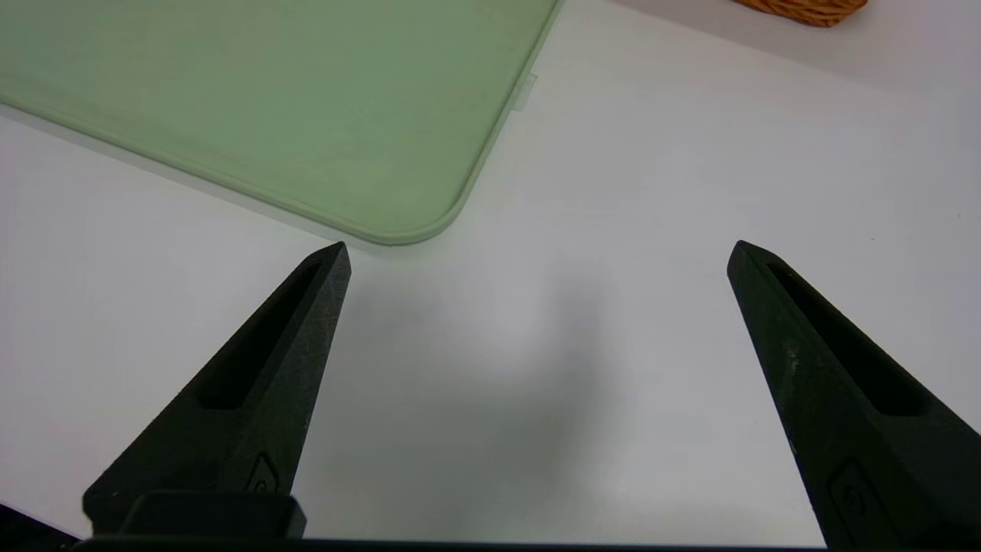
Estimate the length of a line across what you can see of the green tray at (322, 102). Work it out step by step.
Physical span ≈ 22.4 cm
Edges: (54, 121), (503, 121)
Apparent span = 503 − 54 = 449 px
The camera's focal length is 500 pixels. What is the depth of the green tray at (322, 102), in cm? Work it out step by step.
Depth = focal length × physical span / apparent span = 500 × 22.4 / 449 = 24.9 cm
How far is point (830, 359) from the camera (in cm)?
8.1
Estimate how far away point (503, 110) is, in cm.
27.0
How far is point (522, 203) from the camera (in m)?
0.248
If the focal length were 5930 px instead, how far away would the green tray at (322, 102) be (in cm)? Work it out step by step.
Depth = focal length × physical span / apparent span = 5930 × 22.4 / 449 = 295.8 cm
